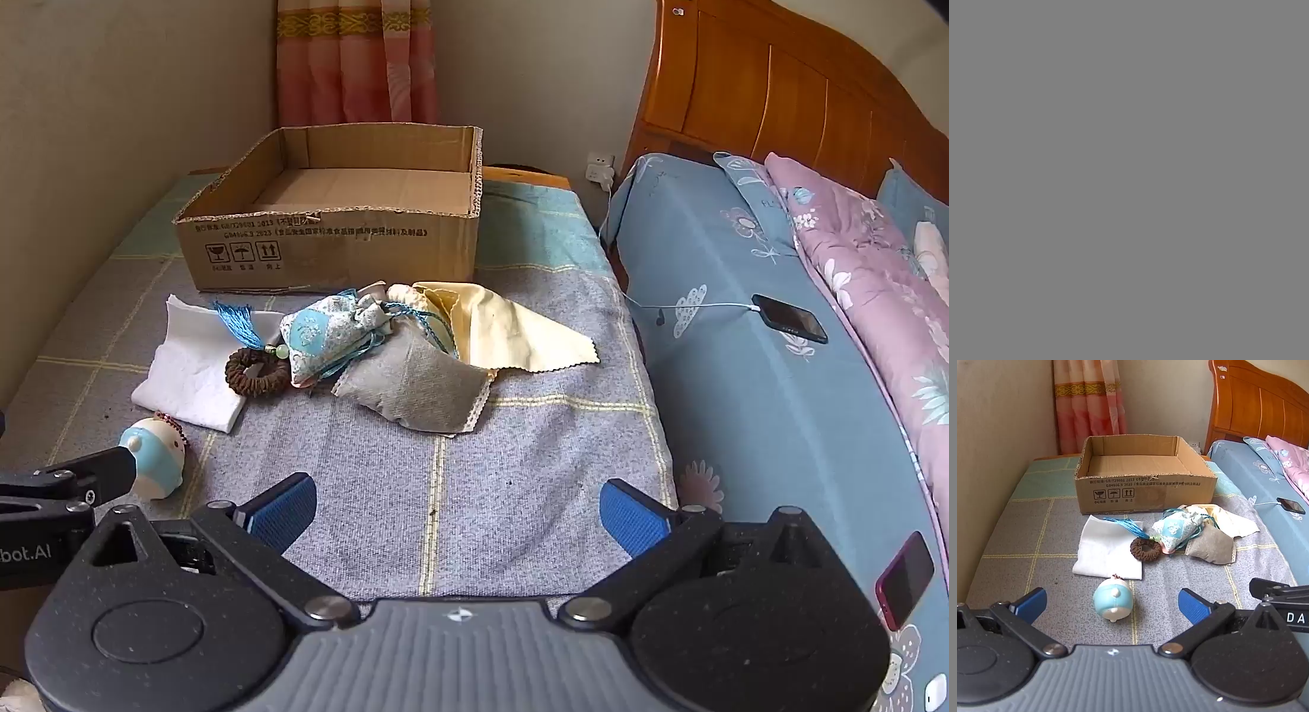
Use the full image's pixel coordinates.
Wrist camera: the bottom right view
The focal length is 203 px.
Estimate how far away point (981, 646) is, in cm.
5.3
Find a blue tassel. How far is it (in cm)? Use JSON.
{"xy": [1131, 527], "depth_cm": 29.7}
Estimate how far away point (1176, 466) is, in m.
0.48
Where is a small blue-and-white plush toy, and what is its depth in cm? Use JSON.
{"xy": [1113, 602], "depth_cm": 20.9}
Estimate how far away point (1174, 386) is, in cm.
97.6
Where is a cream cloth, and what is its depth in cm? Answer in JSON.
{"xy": [1237, 520], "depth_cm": 34.2}
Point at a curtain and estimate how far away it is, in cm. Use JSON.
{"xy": [1087, 405], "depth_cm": 76.1}
